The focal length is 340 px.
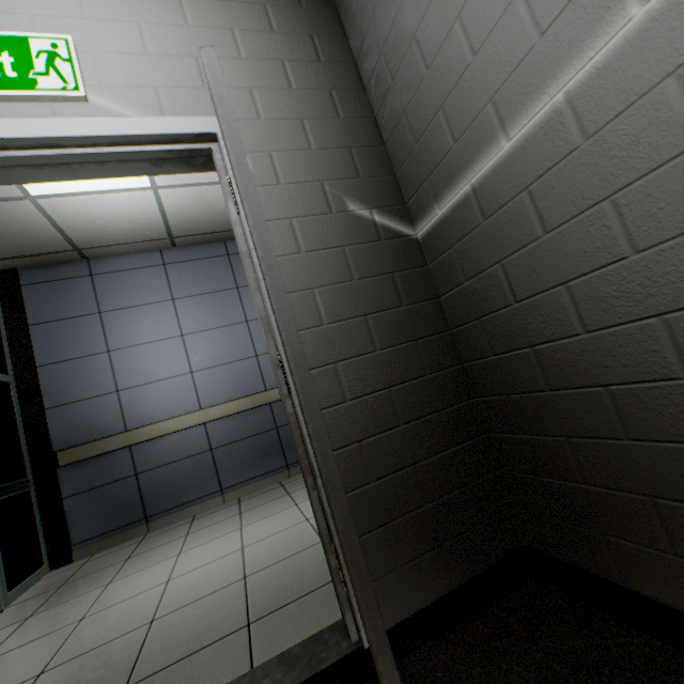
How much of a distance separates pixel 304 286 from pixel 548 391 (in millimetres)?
1019

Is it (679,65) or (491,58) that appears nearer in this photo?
(679,65)

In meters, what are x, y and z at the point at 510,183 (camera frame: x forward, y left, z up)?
(1.16, -0.57, 0.54)

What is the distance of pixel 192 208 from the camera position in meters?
3.85

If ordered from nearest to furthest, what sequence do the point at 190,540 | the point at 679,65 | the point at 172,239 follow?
the point at 679,65 → the point at 190,540 → the point at 172,239

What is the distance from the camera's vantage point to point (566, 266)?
105cm

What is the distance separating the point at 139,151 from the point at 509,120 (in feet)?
4.64

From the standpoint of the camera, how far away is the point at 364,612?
0.90m

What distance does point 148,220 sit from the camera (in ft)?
12.5

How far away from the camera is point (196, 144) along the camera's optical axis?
4.89 ft

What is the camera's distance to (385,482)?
1.38 meters

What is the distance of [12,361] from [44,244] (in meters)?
1.33

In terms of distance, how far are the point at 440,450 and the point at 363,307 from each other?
28.0 inches

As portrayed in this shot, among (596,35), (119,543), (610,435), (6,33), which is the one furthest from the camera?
(119,543)

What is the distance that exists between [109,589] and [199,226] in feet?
12.0

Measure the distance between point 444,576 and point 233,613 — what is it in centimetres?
107

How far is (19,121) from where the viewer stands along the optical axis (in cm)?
124

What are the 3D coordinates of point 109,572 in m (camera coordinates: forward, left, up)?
(2.87, 1.95, -1.93)

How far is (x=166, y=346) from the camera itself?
4242 millimetres

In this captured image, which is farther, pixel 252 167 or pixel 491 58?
pixel 252 167

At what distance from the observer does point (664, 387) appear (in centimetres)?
90

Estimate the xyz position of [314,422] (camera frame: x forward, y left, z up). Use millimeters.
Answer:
(961, 77, -227)
